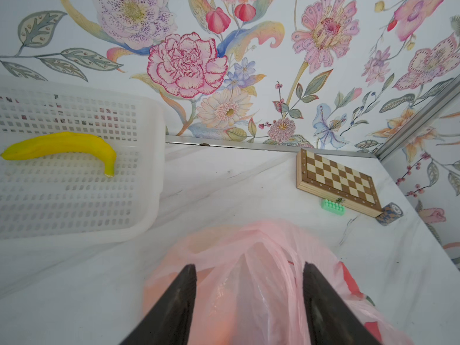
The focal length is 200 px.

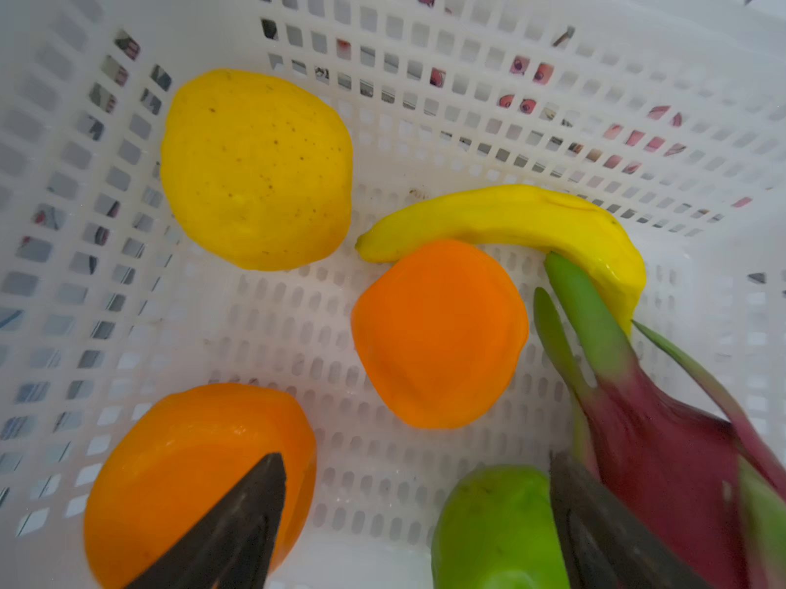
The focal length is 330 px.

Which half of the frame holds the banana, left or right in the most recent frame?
Right
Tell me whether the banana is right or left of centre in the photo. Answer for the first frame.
Left
